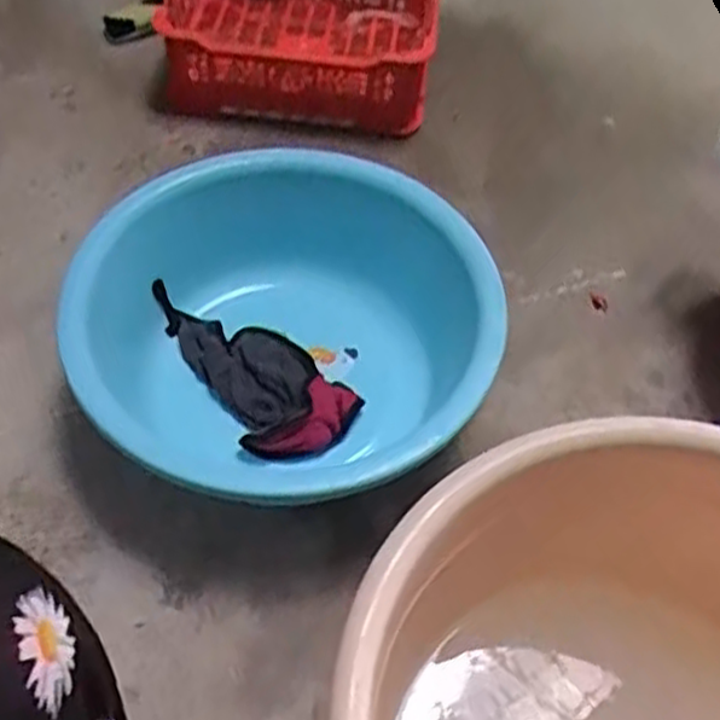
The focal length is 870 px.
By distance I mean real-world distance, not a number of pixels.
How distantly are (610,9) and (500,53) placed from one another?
18.8cm

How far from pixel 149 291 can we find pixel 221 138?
1.131ft

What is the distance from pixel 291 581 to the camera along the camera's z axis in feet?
2.323

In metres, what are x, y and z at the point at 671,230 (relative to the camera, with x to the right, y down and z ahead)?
(0.346, -0.145, 0.989)

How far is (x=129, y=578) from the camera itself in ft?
2.357

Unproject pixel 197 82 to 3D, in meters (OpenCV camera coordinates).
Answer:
(-0.189, -0.321, 1.012)

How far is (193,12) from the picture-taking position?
1100 mm

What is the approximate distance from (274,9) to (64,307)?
0.625 meters

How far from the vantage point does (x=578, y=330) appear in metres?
0.901

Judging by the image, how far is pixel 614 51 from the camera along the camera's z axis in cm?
127.3

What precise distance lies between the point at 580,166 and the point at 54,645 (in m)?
0.906

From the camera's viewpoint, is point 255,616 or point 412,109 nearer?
point 255,616

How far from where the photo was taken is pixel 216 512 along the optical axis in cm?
73.9

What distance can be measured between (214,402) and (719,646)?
1.520ft

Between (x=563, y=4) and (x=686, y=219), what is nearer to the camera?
(x=686, y=219)

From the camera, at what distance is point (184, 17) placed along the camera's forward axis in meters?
1.082

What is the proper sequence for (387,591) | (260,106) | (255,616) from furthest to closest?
1. (260,106)
2. (255,616)
3. (387,591)

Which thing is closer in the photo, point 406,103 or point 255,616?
point 255,616

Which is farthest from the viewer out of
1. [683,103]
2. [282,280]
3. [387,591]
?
[683,103]

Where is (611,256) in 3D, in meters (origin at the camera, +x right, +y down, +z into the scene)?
(0.275, -0.113, 0.966)

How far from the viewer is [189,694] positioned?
0.663m

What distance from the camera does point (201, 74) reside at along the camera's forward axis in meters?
1.013

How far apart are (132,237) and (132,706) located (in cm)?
39.2
